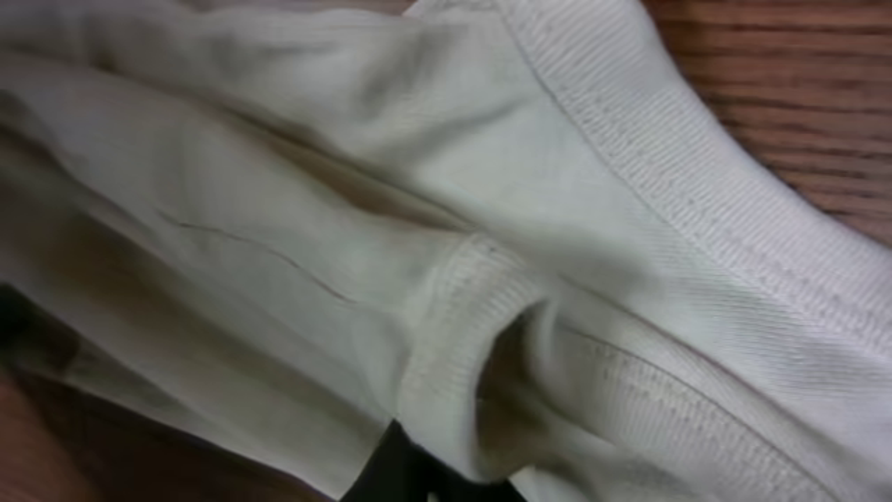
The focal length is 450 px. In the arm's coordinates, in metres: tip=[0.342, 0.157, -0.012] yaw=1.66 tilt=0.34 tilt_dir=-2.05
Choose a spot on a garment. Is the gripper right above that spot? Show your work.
Garment: pixel (432, 195)
Spot straight below the gripper: (444, 408)
Error right in the image ≈ -0.003 m
Error up in the image ≈ 0.045 m
Image right, in the arm's axes = (cos(yaw), sin(yaw)) = (cos(1.66), sin(1.66)) = (-0.089, 0.996)
Image up, in the arm's axes = (-sin(yaw), cos(yaw)) = (-0.996, -0.089)
Move = error right × image right + error up × image up = -0.003 × (-0.089, 0.996) + 0.045 × (-0.996, -0.089) = (-0.045, -0.007) m
Goal = tip + move = (0.342, 0.157) + (-0.045, -0.007) = (0.297, 0.150) m
Length of the move = √((-0.045)² + (-0.007)²) = 0.046 m
Lined up (within 0.02 m)? 0.046 ≥ 0.02, so no
